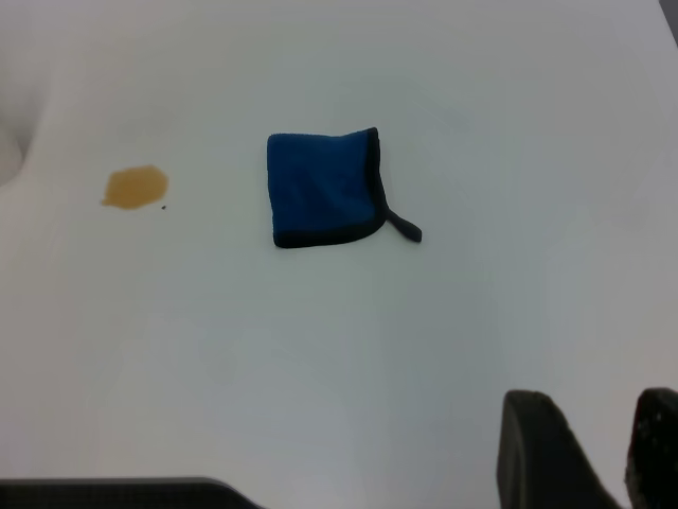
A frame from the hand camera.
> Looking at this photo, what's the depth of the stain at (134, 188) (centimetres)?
Estimated at 60.8 centimetres.
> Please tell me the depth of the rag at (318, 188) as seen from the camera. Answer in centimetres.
Close to 58.3 centimetres.
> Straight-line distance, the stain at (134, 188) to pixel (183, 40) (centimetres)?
Close to 20.4 centimetres.
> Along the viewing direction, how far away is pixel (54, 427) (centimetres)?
Somewhere near 49.0 centimetres.
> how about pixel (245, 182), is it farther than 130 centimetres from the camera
No.
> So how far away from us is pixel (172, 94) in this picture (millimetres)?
It's 670 millimetres away.
